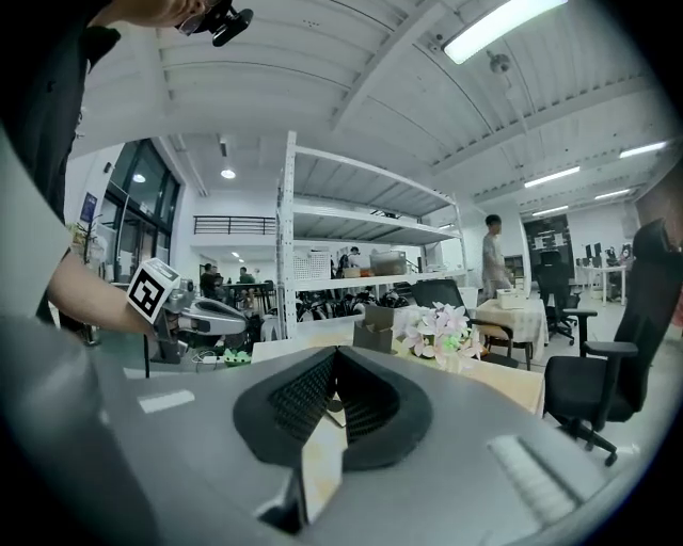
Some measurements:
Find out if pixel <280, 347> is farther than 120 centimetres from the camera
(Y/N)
N

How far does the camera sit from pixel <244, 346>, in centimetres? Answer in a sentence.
The estimated depth of pixel <244, 346> from the camera is 116.9 centimetres.

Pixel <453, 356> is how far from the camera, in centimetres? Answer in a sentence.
Pixel <453, 356> sits 25.7 centimetres from the camera.

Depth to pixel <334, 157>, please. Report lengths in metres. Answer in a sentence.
The distance from the camera to pixel <334, 157> is 0.984 metres.

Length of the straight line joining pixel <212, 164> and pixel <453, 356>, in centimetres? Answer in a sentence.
distance from pixel <212, 164> to pixel <453, 356> is roughly 678.2 centimetres

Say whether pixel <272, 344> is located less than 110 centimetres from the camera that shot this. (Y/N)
Y

